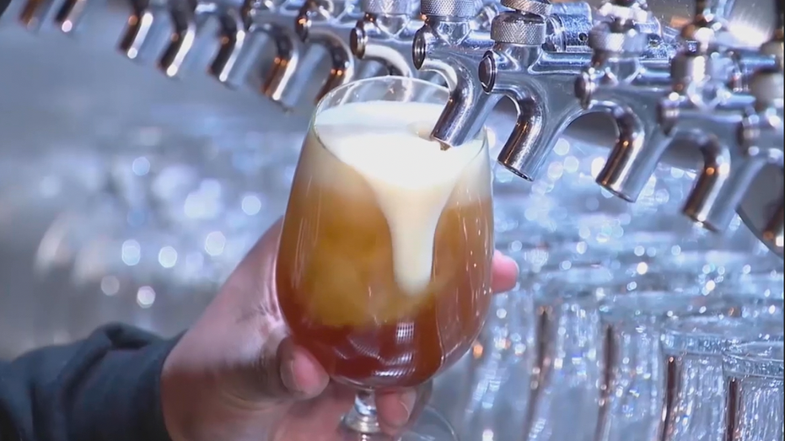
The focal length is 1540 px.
**Question:** Would you say point (568,341) or the tap spout located at (531,90) is farther from the camera?
**Answer:** Out of point (568,341) and the tap spout located at (531,90), the one further from the camera is point (568,341).

**Question:** From where this photo was taken, how far away is point (384,367)? (in inches)
**Answer:** The z-distance from the camera to point (384,367) is 31.6 inches.

**Question:** Estimate the real-world distance between point (253,323) and the tap spout located at (531,90). (in inches)
**Answer:** Measured point to point, point (253,323) and the tap spout located at (531,90) are 12.4 inches apart.

**Question:** From this vantage point, how far off is point (253,323)? (in inches)
**Answer:** Point (253,323) sits 37.6 inches from the camera.

**Question:** Using depth, how far is point (528,27) from point (568,341)? (in inches)
**Answer:** Taking depth into account, point (528,27) and point (568,341) are 12.3 inches apart.

**Question:** Is point (528,27) out past 40 inches from the camera? (Y/N)
**Answer:** N.

